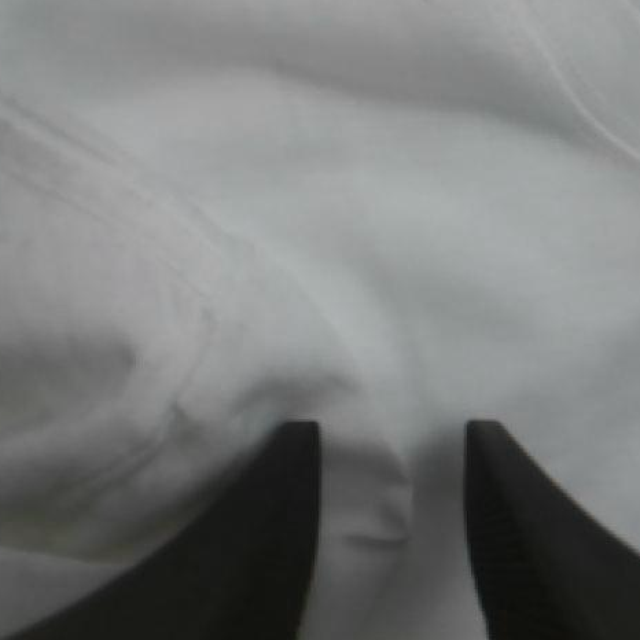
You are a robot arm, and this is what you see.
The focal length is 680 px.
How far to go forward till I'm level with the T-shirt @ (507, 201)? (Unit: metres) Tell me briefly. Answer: Looks like 0.036m.
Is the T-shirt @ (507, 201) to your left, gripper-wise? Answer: no
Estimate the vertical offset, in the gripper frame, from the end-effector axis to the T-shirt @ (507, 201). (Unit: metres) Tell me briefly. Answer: Around 0.040m up, I think.
